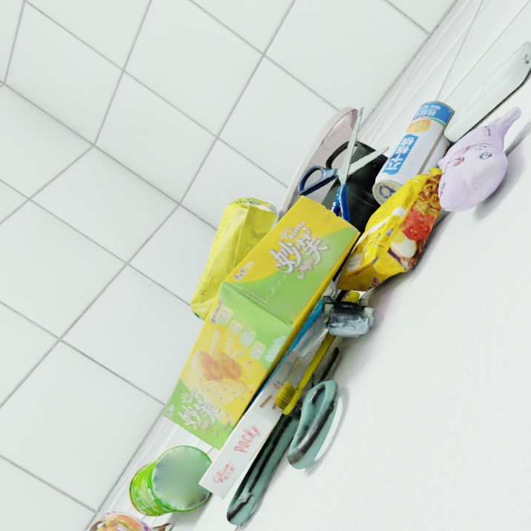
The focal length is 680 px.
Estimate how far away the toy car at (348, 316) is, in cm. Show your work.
Edges: (325, 318), (374, 318)
Real span parallel to the image plane ≈ 4.3 cm
Apparent span = 374 − 325 = 49 px
Depth = focal length × real span ÷ apparent span = 680 × 4.3 ÷ 49 = 59.7 cm
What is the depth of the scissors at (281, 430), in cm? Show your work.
Edges: (335, 347), (235, 525)
Real span parallel to the image plane ≈ 16.9 cm
Apparent span = √((335 − 235)² + (525 − 347)²) = 204 px
Depth = focal length × real span ÷ apparent span = 680 × 16.9 ÷ 204 = 56.3 cm
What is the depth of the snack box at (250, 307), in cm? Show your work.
Edges: (325, 207), (184, 429)
Real span parallel to the image plane ≈ 25.0 cm
Apparent span = √((325 − 184)² + (429 − 207)²) = 263 px
Depth = focal length × real span ÷ apparent span = 680 × 25.0 ÷ 263 = 64.6 cm
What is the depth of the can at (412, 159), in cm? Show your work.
Edges: (444, 103), (380, 204)
Real span parallel to the image plane ≈ 13.5 cm
Apparent span = √((444 − 380)² + (204 − 103)²) = 120 px
Depth = focal length × real span ÷ apparent span = 680 × 13.5 ÷ 120 = 76.5 cm
